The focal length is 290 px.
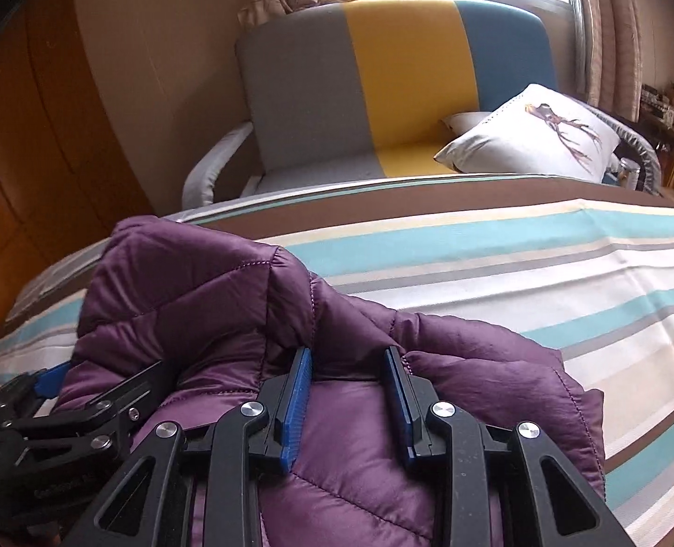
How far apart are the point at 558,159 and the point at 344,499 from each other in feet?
2.033

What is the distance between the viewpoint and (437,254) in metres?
0.203

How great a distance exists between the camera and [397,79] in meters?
0.732

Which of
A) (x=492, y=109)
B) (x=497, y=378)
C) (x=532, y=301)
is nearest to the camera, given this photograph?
(x=497, y=378)

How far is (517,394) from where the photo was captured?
8.8 cm

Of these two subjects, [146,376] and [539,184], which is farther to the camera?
[539,184]

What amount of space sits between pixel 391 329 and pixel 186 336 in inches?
3.71

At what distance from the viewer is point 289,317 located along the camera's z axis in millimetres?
117

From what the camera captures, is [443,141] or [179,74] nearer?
[443,141]

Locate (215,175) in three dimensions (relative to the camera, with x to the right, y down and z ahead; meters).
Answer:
(-0.269, -0.220, 0.577)

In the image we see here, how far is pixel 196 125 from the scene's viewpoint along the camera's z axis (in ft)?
3.736

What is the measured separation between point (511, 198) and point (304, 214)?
20.2 centimetres

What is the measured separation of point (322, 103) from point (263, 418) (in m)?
0.917

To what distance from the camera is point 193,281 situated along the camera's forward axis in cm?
11.7

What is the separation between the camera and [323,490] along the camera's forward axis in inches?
2.74

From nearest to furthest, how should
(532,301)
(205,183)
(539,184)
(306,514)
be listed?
(306,514), (532,301), (539,184), (205,183)

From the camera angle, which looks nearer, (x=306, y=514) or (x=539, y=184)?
(x=306, y=514)

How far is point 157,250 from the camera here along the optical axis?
12.1cm

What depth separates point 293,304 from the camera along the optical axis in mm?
117

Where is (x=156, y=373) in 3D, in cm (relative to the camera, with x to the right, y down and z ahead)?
(-8.4, 4.5, 10.9)

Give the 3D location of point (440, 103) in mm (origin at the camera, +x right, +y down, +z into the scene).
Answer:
(322, -546, 763)

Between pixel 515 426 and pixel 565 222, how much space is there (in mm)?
230

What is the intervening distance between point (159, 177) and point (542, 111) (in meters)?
1.714
